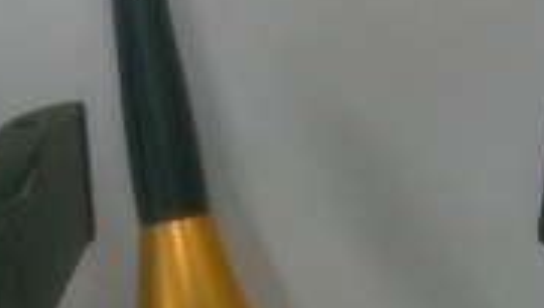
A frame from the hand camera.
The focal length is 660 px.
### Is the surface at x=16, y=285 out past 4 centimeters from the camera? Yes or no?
Yes.

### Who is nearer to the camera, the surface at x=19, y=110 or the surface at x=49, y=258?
The surface at x=49, y=258 is the nearer one.

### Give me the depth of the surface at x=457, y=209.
Somewhere near 16.4 centimeters.

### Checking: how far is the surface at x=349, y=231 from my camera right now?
It's 16.3 centimeters away.

